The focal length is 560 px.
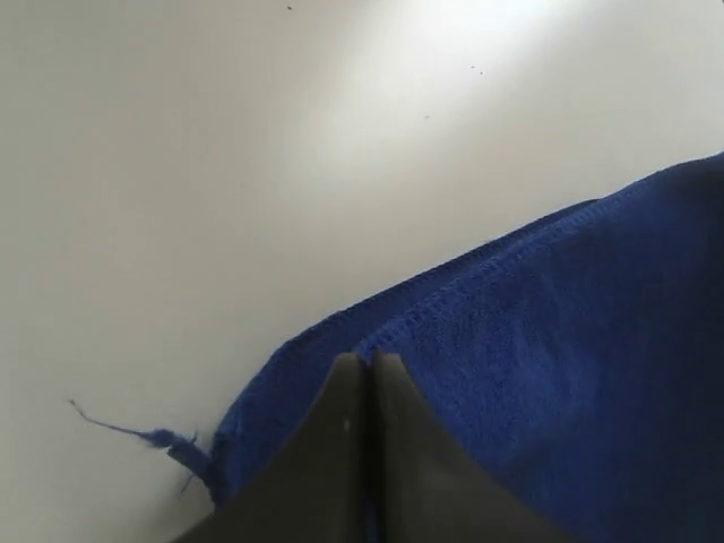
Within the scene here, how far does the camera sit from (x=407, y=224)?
31.0cm

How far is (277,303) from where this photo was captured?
0.855 feet

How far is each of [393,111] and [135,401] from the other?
0.212m

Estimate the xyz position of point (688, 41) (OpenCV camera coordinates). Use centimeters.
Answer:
(29.7, -18.6, 50.9)

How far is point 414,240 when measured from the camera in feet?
1.006

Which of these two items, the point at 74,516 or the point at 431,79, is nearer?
the point at 74,516

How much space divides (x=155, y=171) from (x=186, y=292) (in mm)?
62

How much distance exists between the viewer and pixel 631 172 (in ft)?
1.295

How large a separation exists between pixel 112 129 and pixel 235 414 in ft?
0.476

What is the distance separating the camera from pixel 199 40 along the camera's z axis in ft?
0.999

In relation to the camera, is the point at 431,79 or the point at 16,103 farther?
the point at 431,79

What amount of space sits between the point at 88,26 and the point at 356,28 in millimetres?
153

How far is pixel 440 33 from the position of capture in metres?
0.371

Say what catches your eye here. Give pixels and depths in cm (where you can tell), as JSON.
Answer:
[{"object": "table", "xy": [226, 171], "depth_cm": 27.9}, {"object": "blue towel", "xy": [566, 362]}, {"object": "loose thread", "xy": [126, 429]}]

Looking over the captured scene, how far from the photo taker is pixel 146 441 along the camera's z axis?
0.700 ft

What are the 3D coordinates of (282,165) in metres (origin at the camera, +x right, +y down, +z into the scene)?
(-0.041, -0.043, 0.294)

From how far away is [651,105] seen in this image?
1.454 ft

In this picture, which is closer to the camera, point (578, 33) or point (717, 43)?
point (578, 33)
